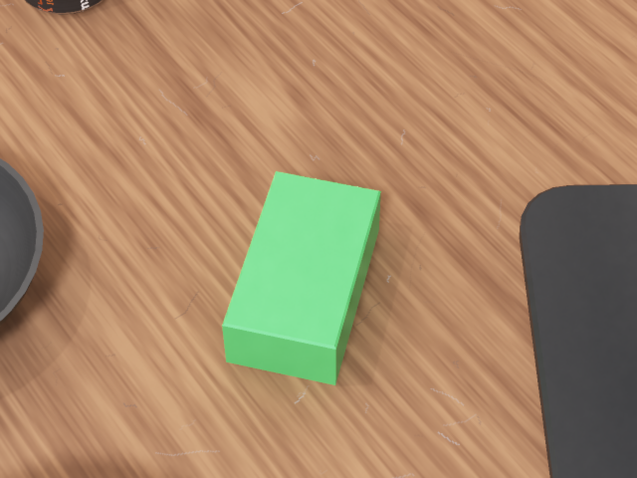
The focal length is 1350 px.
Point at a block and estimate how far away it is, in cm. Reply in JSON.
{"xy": [303, 278], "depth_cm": 57.1}
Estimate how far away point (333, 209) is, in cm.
59.3
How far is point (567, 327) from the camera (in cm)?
58.0
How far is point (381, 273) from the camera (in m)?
0.610
